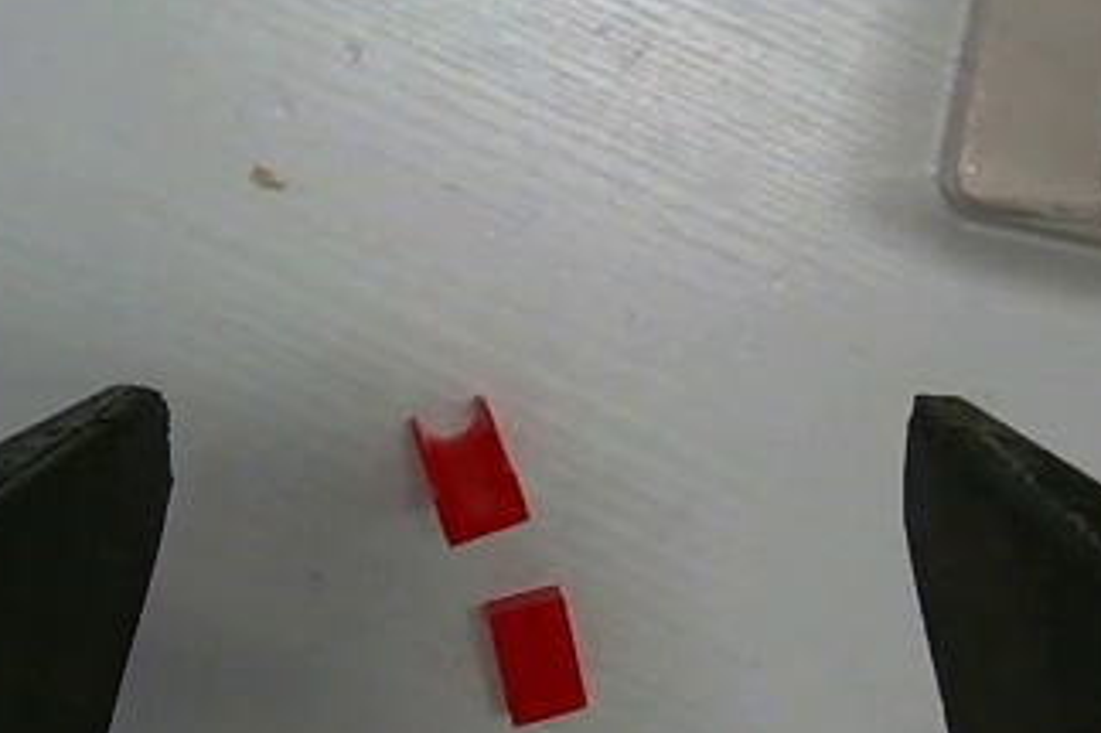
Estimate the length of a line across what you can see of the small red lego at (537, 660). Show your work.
Physical span ≈ 2.5 cm
Edges: (522, 595), (551, 718)
Span in pixels = √((551 − 522)² + (718 − 595)²) = 126 px
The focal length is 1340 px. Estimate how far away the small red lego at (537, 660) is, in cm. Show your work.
Distance from the camera = focal length × physical span / span in pixels = 1340 × 2.5 / 126 = 26.6 cm
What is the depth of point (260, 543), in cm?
26.4
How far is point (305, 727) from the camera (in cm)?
26.9
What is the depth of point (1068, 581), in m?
0.098
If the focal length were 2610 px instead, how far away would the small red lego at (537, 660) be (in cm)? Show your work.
Distance from the camera = focal length × physical span / span in pixels = 2610 × 2.5 / 126 = 51.8 cm
